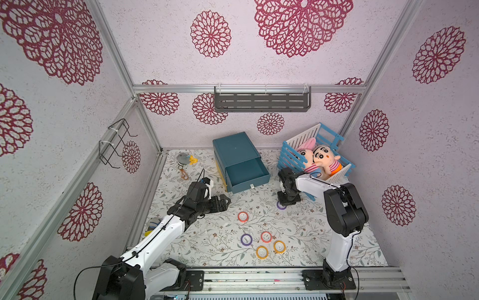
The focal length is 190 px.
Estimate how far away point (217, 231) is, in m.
0.892
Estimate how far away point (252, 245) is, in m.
0.850
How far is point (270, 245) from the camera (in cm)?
84.8
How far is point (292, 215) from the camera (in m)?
0.946
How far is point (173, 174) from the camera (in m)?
1.112
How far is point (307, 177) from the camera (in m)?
0.698
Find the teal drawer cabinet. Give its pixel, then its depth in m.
(240, 165), 0.864 m
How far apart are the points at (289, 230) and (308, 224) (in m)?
0.106
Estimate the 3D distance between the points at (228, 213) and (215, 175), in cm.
25.5
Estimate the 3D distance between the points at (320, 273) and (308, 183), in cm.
41.2
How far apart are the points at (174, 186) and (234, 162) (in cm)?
41.5
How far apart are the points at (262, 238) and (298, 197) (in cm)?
25.5
